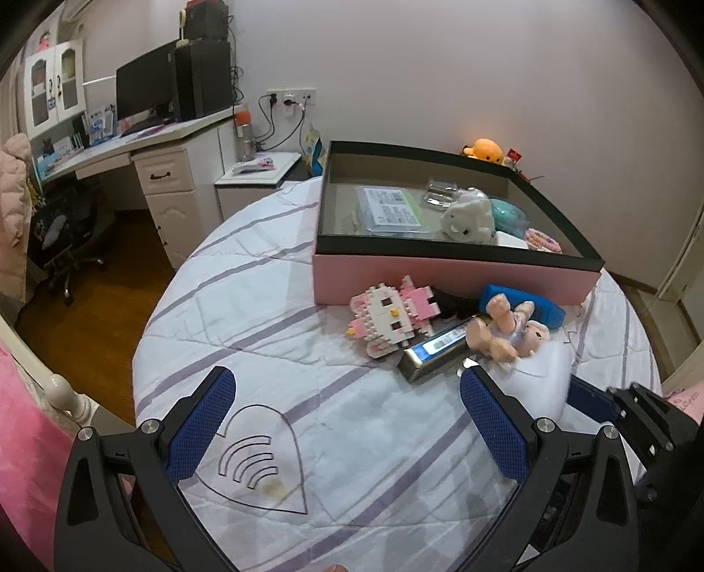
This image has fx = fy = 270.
Q1. What's the range from the camera to pixel (x=441, y=418)? Report lengths in cm. Say it as you would aloud.
A1. Fourteen centimetres

Q2. Figure out the depth difference between the green label located at (x=389, y=210) and the closer quilt located at (x=254, y=460)
Report lengths in cm. Say it as you would aloud.
A2. Twelve centimetres

Q3. So how far away from us is the white plush toy located at (x=468, y=217) in this picture? Report lengths in cm. Say it as you would aloud.
A3. Twenty-four centimetres

Q4. Give me the range from the camera to pixel (x=298, y=320). Report lengths in cm. Say it as you would aloud.
A4. Nineteen centimetres

